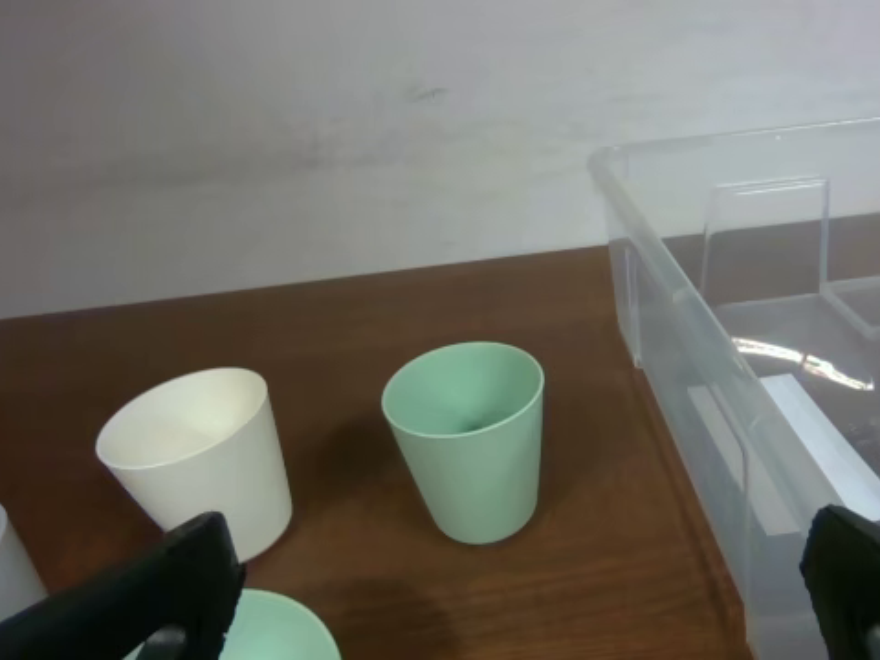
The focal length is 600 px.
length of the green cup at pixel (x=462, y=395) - 10.2 centimetres
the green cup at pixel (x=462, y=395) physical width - 6.6 centimetres
